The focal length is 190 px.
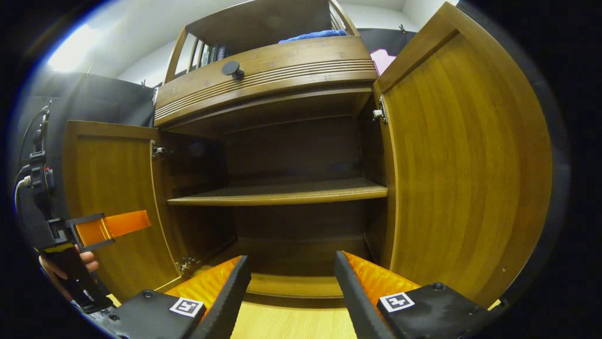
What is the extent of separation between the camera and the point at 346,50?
32.8 cm

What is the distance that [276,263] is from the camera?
0.53 meters

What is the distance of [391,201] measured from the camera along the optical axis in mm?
290

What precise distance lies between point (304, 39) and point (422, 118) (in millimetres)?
357

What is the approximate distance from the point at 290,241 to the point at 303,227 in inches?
3.59

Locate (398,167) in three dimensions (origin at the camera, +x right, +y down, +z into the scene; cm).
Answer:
(15.1, -0.5, 26.4)

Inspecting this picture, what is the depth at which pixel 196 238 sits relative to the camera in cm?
50.8

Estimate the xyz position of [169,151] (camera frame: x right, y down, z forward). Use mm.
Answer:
(-384, -65, 455)

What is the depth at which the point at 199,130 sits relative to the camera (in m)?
0.53

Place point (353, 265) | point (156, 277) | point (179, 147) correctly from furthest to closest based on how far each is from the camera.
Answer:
point (179, 147) → point (156, 277) → point (353, 265)

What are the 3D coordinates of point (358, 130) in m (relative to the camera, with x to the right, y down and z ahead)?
(0.201, -0.156, 0.626)

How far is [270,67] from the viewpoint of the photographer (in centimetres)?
35.4

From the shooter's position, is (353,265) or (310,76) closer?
(353,265)

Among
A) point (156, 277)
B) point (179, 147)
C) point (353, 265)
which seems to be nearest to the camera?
point (353, 265)

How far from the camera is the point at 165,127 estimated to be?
1.401 feet

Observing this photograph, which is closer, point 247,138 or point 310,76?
point 310,76

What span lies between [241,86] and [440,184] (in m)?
0.41

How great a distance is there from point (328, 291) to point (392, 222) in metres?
0.25

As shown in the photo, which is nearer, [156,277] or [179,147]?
[156,277]

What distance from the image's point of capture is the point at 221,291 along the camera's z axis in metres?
0.08

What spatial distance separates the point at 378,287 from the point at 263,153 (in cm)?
66.9

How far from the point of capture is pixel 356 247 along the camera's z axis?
22.32 inches

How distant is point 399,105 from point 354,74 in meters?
0.14
